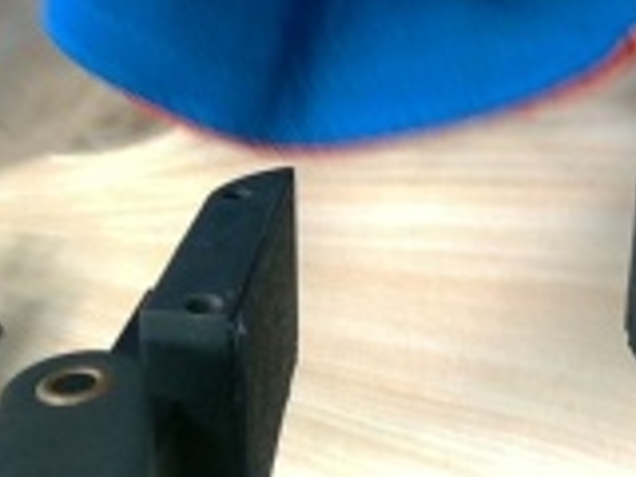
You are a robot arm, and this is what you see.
The estimated depth of the spot at x=276, y=200 from the camera is 9.5 cm.
The estimated depth of the spot at x=232, y=339 from the camera is 7.2 cm.
The estimated depth of the spot at x=463, y=296 from the camera is 26.3 cm.
The estimated depth of the spot at x=475, y=447 from the camera is 24.8 cm.
